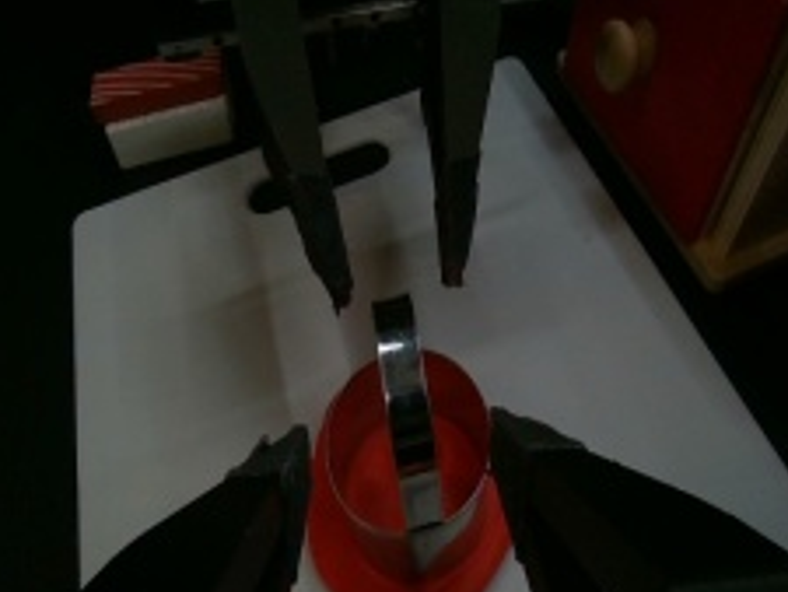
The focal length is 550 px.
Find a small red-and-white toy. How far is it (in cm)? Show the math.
Position in the image: (162, 89)
Endpoints: (101, 122), (225, 96)
Apparent span = √((225 - 101)² + (122 - 96)²) = 127 px
Physical span ≈ 6.9 cm
Distance = focal length · physical span / apparent span = 550 · 6.9 / 127 = 29.9 cm
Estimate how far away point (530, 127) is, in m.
0.311
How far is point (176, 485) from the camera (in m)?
0.226
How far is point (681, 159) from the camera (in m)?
0.229
